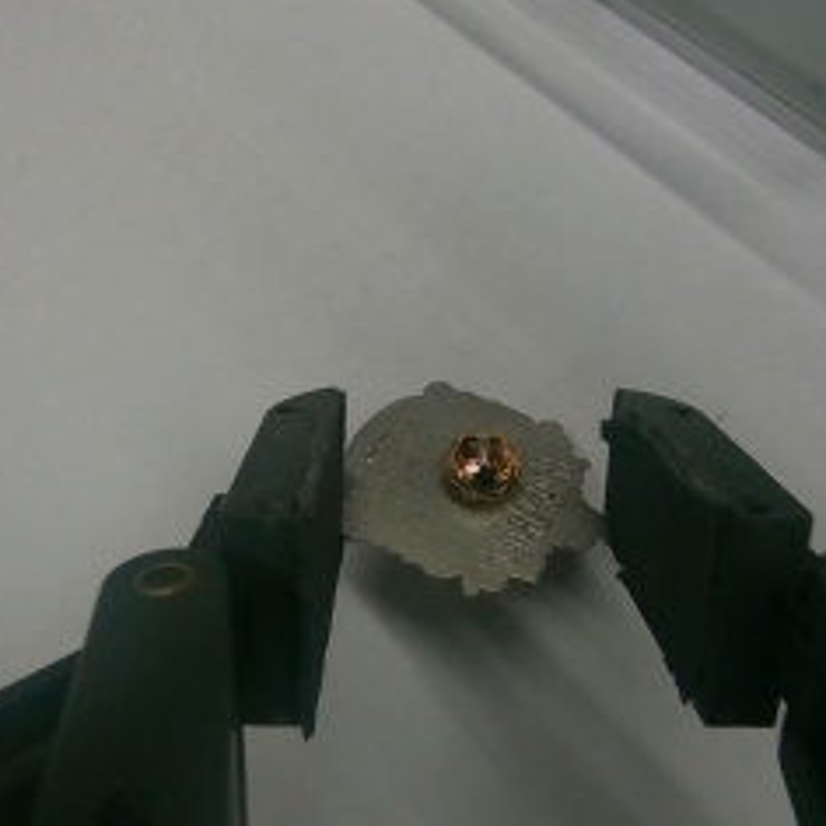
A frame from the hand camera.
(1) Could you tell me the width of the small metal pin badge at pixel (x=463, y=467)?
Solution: Around 0.9 in across.
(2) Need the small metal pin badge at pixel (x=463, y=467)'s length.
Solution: I make the small metal pin badge at pixel (x=463, y=467) about 1.3 in.
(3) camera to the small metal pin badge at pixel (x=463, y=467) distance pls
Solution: The small metal pin badge at pixel (x=463, y=467) sits about 3.7 in away.
